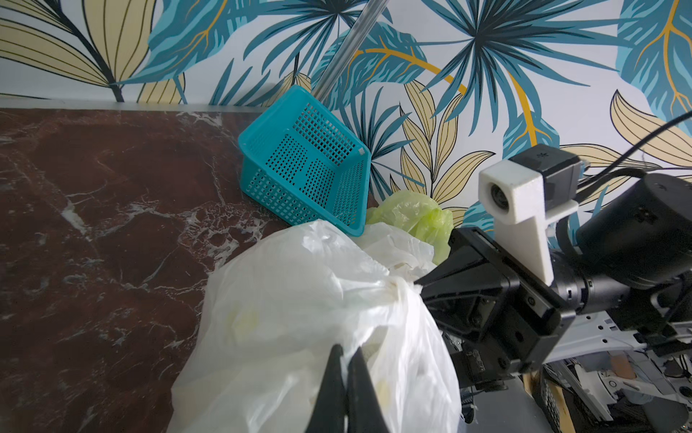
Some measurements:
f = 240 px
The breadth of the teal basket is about 26.4 cm.
